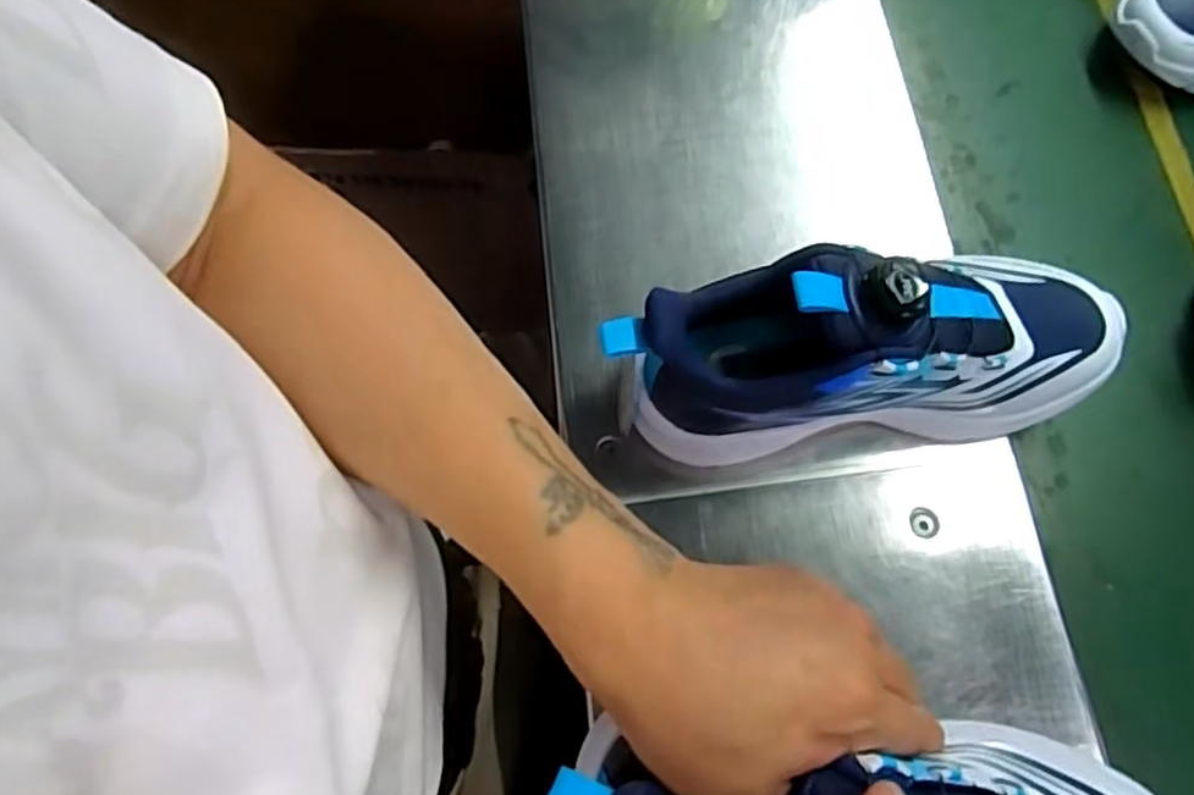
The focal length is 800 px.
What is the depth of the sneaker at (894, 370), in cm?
37.9
